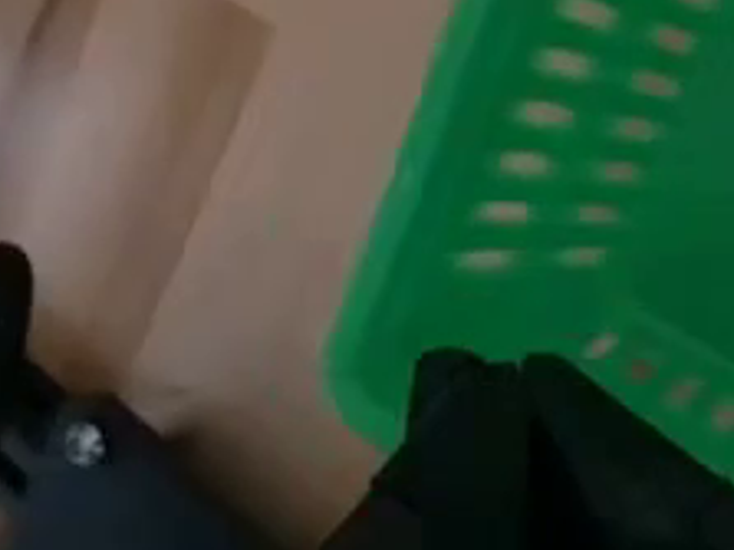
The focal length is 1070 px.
The distance between the camera and point (327, 186) comes out to twenty centimetres.
Given point (284, 225) and point (70, 324), the farther one from the lens is point (70, 324).
Seen from the camera, point (324, 508) lies at a depth of twenty-two centimetres.
